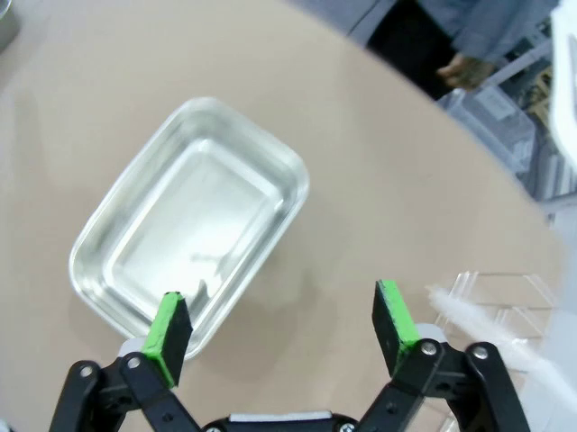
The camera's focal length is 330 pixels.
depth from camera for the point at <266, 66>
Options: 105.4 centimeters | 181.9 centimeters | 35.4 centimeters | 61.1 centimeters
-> 35.4 centimeters
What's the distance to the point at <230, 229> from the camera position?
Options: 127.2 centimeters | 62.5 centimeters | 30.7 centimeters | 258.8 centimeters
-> 30.7 centimeters
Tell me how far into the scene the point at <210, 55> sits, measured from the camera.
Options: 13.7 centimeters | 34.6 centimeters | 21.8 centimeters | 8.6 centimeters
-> 34.6 centimeters
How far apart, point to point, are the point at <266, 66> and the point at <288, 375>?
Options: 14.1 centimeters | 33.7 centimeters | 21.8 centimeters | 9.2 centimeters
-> 33.7 centimeters
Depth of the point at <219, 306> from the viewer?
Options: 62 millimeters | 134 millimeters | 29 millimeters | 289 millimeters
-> 289 millimeters
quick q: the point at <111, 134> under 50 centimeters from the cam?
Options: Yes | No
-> Yes
